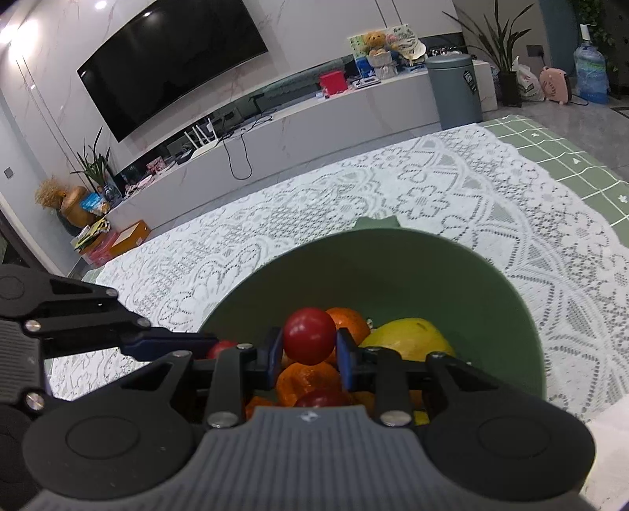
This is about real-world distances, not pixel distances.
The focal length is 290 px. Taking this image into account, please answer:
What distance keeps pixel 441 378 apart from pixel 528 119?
1.844ft

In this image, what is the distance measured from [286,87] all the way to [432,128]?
3.013ft

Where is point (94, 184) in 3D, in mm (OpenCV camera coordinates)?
(-1757, -659, 1877)

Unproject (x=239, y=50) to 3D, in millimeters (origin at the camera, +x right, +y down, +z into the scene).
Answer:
(-401, -1220, 1320)

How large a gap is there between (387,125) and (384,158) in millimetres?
1245

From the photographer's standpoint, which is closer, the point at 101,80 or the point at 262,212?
the point at 262,212

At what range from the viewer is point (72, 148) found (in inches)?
65.57

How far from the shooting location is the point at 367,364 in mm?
98

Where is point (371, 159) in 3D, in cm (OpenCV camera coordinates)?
(10.1, -17.1, 45.0)

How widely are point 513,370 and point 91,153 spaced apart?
8.481 ft

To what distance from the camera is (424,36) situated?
1.290 meters

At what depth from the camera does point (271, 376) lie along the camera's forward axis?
92 millimetres

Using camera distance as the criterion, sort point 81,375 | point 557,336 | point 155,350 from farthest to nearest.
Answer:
point 81,375 → point 557,336 → point 155,350

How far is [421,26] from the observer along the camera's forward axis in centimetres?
124.7

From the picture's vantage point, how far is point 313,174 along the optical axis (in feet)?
1.600

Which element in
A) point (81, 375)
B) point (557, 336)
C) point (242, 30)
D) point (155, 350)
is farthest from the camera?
point (242, 30)

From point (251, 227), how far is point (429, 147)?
305mm

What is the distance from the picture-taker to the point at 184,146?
1.787 meters

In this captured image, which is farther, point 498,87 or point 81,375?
point 498,87

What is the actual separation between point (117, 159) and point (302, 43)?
1590 millimetres

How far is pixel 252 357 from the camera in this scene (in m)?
0.098

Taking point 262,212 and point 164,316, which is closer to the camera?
point 164,316

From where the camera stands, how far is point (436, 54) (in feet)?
4.300
